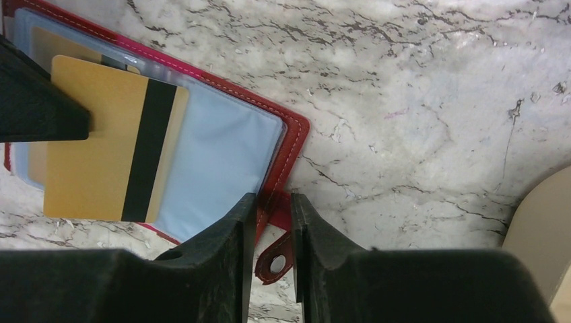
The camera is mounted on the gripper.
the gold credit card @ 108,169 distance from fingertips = 85 mm
